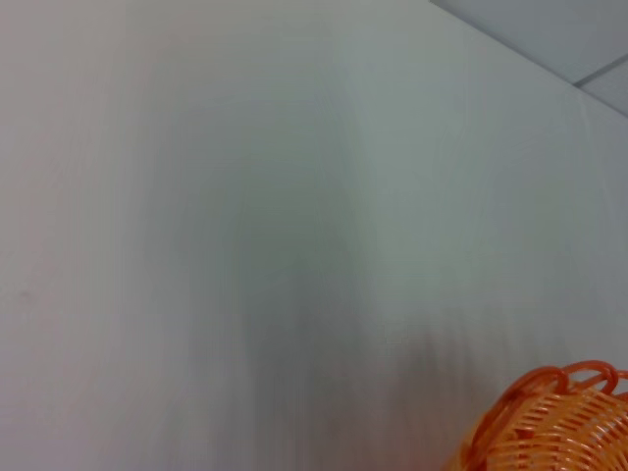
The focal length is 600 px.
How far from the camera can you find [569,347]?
1.142ft

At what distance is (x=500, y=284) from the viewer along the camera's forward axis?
328 mm

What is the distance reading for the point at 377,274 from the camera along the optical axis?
0.27m

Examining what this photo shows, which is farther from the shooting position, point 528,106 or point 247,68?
point 528,106

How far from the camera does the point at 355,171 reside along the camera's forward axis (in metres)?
0.28

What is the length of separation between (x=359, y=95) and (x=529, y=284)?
14.7cm

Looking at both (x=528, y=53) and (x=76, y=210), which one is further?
(x=528, y=53)

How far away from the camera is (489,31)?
0.42 meters

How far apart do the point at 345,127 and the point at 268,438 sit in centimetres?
15.4

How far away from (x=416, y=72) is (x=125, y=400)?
0.831 feet

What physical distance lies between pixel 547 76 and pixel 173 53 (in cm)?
33.5

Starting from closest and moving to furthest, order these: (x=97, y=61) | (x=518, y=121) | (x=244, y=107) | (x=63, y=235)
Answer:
(x=63, y=235) < (x=97, y=61) < (x=244, y=107) < (x=518, y=121)

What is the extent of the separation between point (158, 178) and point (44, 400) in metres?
0.08

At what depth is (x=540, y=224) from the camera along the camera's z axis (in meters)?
0.38

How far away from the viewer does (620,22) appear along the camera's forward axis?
422 millimetres

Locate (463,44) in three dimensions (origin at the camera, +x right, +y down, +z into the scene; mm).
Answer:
(103, -128, 398)

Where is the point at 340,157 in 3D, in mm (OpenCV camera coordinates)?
(15, -38, 281)

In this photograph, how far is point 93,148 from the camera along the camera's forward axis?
0.661 feet

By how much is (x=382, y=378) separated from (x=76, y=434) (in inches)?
4.89

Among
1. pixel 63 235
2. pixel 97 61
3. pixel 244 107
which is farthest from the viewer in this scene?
pixel 244 107

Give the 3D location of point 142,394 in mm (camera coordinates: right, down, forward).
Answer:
(-50, 48, 183)

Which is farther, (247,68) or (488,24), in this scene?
(488,24)

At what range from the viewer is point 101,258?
190 mm
